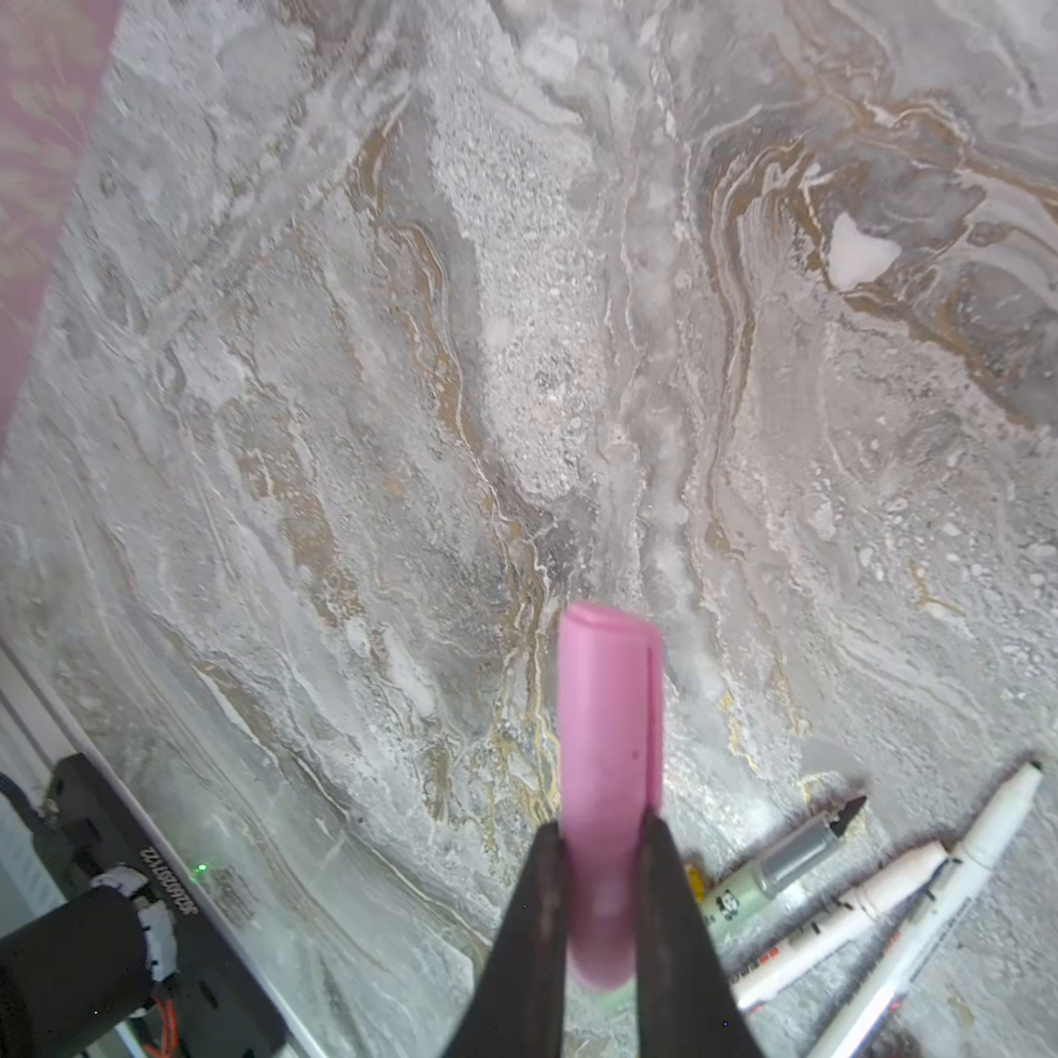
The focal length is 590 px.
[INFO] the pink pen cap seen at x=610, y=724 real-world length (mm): 57
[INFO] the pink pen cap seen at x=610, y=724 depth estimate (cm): 8
